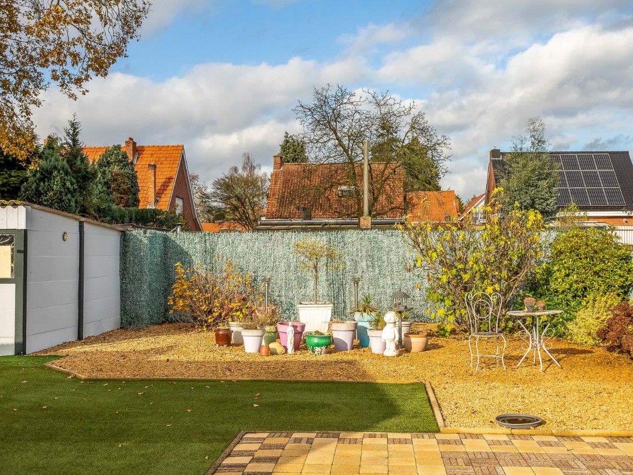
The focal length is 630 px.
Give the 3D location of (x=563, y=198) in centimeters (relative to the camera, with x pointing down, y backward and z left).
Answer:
(-192, -3079, -1224)

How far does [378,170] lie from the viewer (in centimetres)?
2641

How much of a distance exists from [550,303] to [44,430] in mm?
9482

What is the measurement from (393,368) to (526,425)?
3.63 m

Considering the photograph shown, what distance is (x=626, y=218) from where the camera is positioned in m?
30.4

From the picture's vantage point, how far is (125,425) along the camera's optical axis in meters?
6.25

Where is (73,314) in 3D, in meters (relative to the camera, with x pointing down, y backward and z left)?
(1.49, -12.48, 4.70)

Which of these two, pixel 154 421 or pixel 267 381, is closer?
pixel 154 421

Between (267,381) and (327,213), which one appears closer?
(267,381)

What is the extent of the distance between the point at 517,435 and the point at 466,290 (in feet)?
21.1

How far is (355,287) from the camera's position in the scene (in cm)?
1419

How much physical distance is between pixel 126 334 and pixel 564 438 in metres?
10.0

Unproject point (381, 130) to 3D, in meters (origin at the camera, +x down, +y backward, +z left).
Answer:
(-3.96, -23.33, -2.40)

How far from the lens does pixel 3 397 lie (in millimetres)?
7525

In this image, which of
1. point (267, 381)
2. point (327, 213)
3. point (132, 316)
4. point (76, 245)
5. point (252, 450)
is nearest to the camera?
point (252, 450)

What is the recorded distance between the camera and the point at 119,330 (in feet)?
47.2

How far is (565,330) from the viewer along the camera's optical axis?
12058mm

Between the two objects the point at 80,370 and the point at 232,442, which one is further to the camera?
the point at 80,370

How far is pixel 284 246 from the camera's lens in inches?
583

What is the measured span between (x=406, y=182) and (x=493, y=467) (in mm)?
19440

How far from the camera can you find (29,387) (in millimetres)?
8153

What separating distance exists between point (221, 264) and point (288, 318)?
2.03 m

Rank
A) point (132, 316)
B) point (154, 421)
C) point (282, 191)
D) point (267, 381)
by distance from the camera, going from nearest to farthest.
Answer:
point (154, 421), point (267, 381), point (132, 316), point (282, 191)
